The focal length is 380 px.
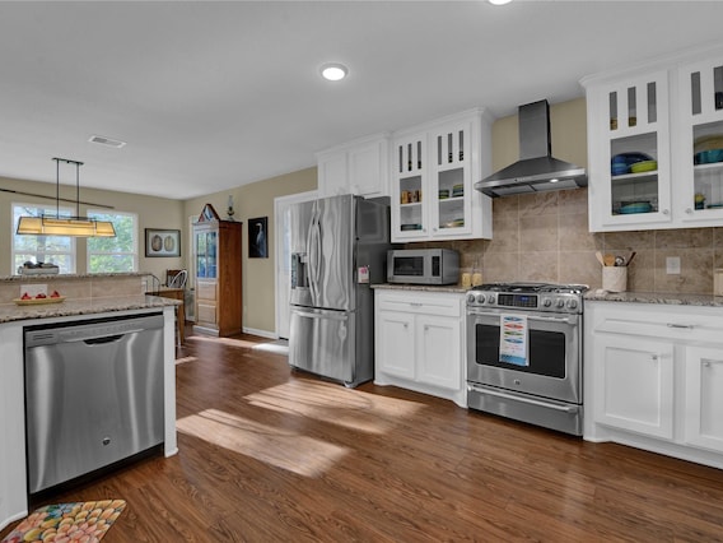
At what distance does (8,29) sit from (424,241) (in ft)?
10.6

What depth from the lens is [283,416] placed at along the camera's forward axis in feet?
9.63

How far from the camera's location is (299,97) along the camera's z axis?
2.99 meters

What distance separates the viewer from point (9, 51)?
226cm

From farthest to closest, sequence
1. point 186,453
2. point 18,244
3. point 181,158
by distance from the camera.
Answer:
point 18,244 > point 181,158 > point 186,453

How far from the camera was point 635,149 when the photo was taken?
8.91 feet

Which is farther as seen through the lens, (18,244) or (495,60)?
(18,244)

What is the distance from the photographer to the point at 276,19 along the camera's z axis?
204 cm

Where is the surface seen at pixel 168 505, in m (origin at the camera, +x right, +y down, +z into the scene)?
(-0.94, 1.14, 1.85)

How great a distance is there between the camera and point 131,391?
2123 mm

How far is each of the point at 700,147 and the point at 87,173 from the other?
678 cm

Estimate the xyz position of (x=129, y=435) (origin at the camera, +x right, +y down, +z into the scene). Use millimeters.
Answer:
(-1309, 920, 2131)

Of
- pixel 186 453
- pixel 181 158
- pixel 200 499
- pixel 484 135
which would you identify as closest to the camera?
pixel 200 499

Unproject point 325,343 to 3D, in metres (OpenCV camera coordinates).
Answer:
(-0.37, 0.72, 3.83)

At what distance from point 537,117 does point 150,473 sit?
12.0 feet

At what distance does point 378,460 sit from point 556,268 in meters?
2.12

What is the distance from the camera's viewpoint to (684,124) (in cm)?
251

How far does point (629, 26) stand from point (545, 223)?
146 centimetres

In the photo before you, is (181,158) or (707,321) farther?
(181,158)

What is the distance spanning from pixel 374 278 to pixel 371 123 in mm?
1472

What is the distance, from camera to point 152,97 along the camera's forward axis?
116 inches

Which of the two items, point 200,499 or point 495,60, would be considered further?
point 495,60

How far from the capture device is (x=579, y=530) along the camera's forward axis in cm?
171
